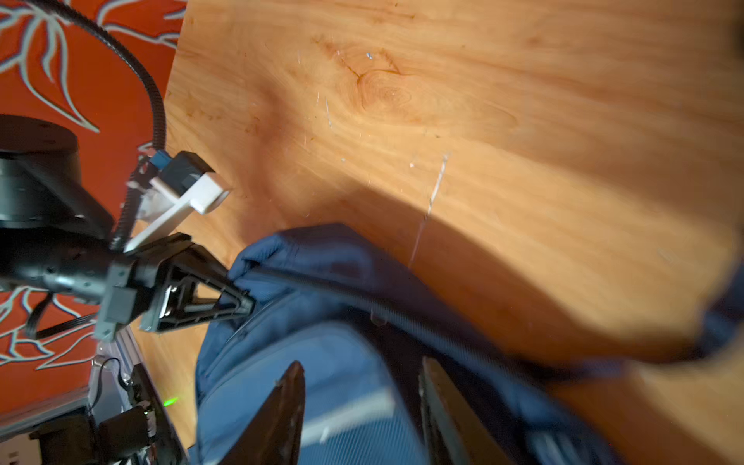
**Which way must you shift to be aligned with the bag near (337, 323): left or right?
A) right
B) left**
B

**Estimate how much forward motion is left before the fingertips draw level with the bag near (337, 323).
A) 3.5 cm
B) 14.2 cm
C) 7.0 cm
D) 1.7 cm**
C

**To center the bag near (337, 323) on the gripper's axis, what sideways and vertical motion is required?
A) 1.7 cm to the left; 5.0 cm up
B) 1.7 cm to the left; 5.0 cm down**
B

